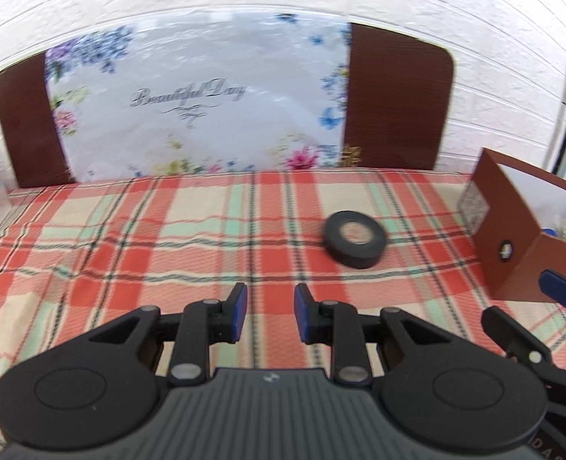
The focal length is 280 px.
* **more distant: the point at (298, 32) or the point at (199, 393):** point at (298, 32)
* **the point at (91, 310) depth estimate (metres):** 0.224
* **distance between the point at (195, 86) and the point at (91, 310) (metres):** 0.320
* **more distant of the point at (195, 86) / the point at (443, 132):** point at (443, 132)
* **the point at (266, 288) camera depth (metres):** 0.265
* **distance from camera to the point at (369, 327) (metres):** 0.094
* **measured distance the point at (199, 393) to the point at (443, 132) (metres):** 0.554
